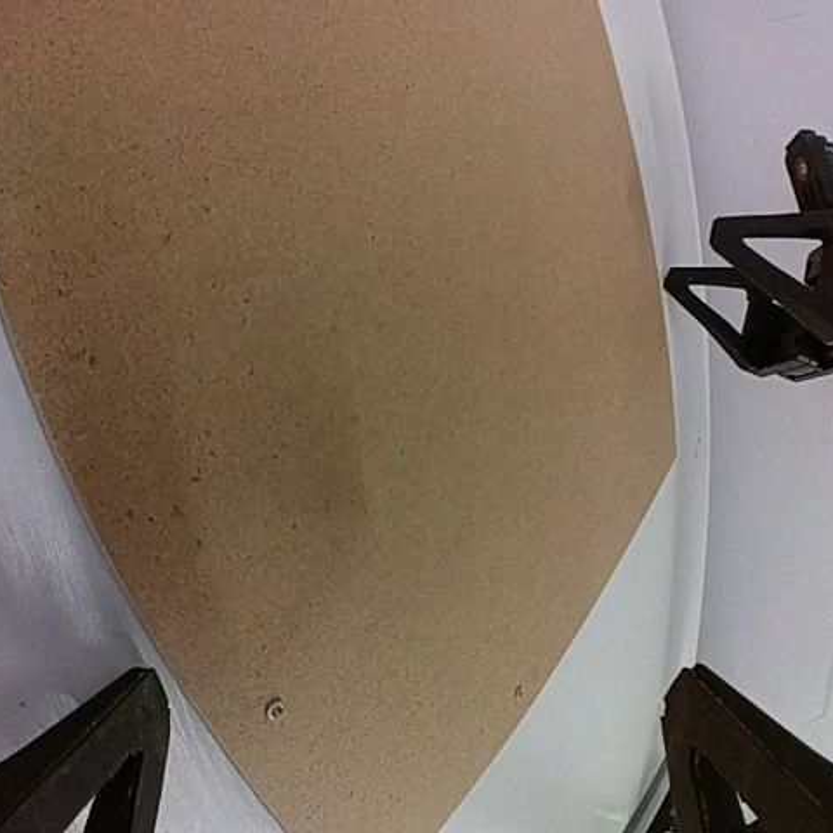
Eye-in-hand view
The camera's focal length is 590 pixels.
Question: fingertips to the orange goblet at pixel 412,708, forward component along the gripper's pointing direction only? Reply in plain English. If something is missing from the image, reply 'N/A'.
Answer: N/A

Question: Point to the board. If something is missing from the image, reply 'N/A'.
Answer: 313,347

